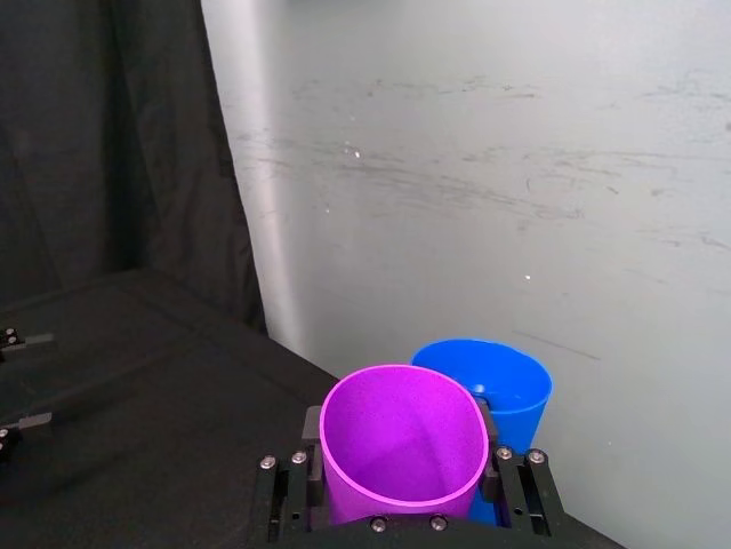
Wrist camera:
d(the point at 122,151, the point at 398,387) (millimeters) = 783
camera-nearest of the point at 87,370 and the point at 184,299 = point at 87,370
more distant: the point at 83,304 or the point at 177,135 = point at 177,135
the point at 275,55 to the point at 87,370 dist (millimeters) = 620
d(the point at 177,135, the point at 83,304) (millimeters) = 345
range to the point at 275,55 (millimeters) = 826
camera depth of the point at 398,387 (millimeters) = 163
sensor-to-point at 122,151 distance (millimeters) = 768
